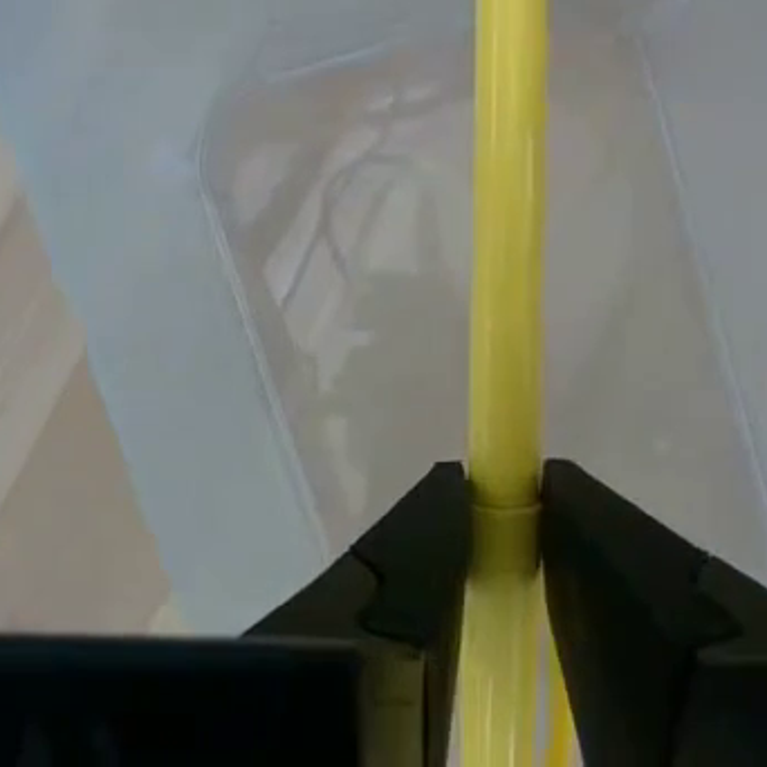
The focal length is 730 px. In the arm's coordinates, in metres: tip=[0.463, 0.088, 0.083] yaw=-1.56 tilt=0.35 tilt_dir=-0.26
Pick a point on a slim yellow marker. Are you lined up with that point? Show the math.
Slim yellow marker: at (505, 229)
Spot straight below the gripper: (483, 498)
Error right in the image ~ 0.002 m
Error up in the image ~ 0.039 m
Image right, in the arm's axes = (cos(yaw), sin(yaw)) = (cos(-1.56), sin(-1.56)) = (0.011, -1.000)
Image up, in the arm's axes = (-sin(yaw), cos(yaw)) = (1.000, 0.011)
Move = error right * image right + error up * image up = 0.002 * (0.011, -1.000) + 0.039 * (1.000, 0.011) = (0.039, -0.002) m
Target = tip + move = (0.463, 0.088) + (0.039, -0.002) = (0.502, 0.086) m
Length of the move = sqrt(0.039**2 + (-0.002)**2) = 0.039 m
Lined up (within 0.02 m)? 0.039 >= 0.02, so no
